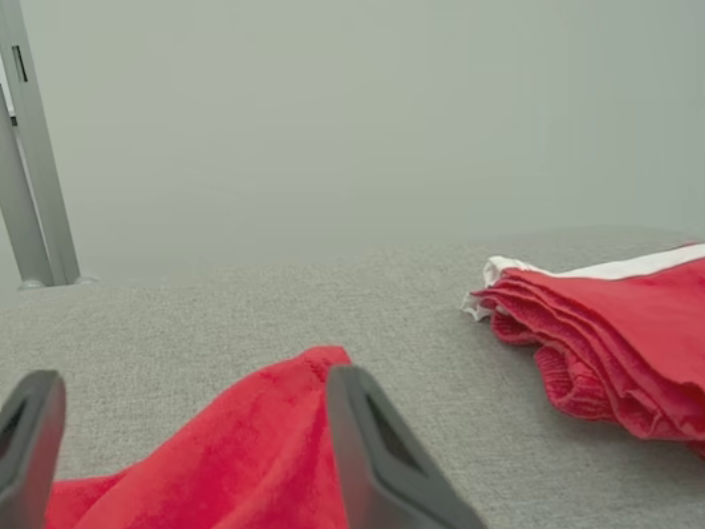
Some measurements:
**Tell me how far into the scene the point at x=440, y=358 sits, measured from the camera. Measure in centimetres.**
34.7 cm.

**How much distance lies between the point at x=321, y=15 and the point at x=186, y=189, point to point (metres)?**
0.225 m.

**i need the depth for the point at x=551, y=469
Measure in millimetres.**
278 mm.

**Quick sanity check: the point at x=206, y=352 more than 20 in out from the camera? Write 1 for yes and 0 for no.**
0

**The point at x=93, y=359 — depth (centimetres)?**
33.4 cm.

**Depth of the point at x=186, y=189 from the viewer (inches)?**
29.1 in.

